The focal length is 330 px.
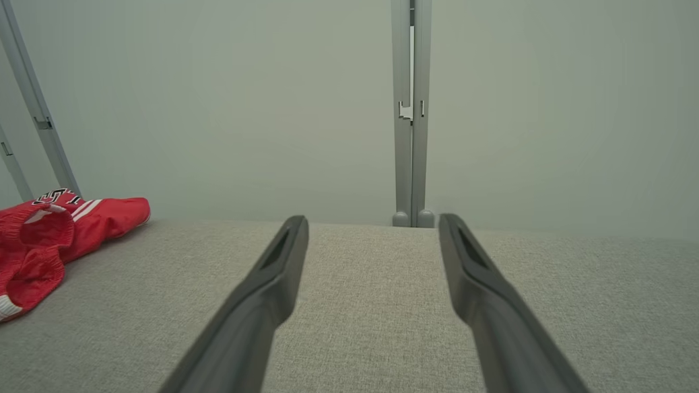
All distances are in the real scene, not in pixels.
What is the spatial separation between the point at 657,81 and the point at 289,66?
67.0cm

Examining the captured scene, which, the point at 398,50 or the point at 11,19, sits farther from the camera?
the point at 11,19

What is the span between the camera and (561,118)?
614mm

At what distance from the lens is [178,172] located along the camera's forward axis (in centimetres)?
82.8

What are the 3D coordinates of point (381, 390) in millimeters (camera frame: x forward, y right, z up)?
(226, 22, -134)

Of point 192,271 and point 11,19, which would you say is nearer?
point 192,271

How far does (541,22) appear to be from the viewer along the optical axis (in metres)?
0.563

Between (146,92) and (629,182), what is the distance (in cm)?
104.7

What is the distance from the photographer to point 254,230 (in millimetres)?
476

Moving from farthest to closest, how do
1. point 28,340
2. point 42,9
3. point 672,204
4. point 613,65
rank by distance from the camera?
point 42,9
point 672,204
point 613,65
point 28,340

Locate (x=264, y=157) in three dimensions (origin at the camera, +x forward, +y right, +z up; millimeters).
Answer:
(771, -195, 90)

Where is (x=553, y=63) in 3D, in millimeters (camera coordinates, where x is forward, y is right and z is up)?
(582, 371, 241)

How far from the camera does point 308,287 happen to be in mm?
333

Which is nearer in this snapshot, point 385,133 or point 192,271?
point 192,271

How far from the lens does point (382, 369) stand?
240 mm

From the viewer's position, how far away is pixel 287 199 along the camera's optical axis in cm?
80.5

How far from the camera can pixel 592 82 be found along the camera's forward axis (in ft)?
1.874

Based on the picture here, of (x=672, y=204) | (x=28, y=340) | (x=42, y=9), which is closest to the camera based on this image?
(x=28, y=340)

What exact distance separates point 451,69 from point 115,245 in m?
0.626

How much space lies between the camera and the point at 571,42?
0.558m

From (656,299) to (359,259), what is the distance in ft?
0.950

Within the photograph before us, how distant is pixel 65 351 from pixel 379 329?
267mm

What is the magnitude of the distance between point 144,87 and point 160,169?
0.195 meters
